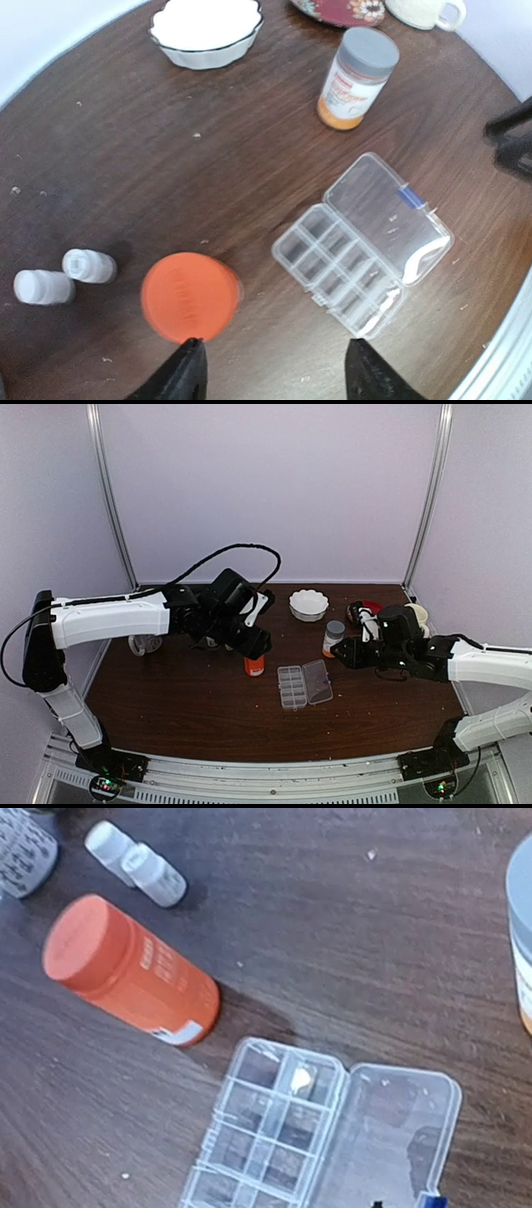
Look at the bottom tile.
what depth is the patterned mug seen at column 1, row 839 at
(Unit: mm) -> 464 millimeters
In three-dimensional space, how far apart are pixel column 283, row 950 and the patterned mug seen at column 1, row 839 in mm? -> 363 millimeters
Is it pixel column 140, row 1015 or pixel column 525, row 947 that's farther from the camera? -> Pixel column 140, row 1015
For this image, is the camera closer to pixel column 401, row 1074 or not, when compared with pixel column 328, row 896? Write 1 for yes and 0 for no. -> 1
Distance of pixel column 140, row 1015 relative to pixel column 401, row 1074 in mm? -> 148 millimeters
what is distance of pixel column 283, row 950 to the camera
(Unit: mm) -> 316 millimeters
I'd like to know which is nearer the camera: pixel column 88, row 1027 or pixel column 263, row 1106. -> Pixel column 263, row 1106
